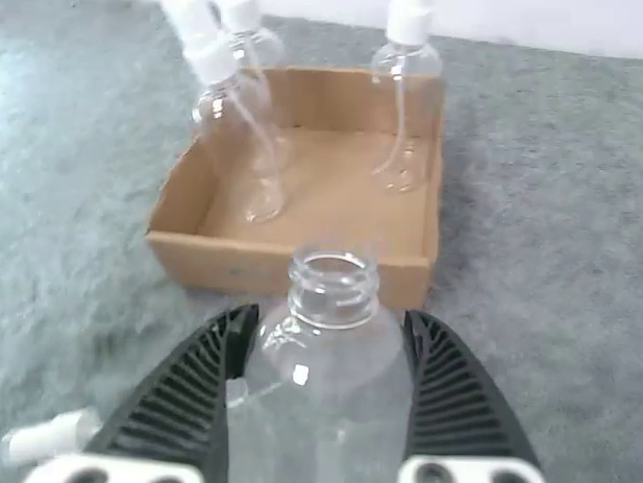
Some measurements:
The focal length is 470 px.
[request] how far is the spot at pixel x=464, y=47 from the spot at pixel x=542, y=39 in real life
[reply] 7.1 cm.
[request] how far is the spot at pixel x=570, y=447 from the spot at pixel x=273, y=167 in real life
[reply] 23.5 cm.
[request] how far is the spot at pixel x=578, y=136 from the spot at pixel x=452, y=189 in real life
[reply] 11.3 cm.
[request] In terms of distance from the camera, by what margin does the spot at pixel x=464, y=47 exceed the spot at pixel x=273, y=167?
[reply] 11.9 cm.
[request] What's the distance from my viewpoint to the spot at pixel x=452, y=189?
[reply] 32.3 cm.
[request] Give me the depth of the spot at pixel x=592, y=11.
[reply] 40.4 cm.
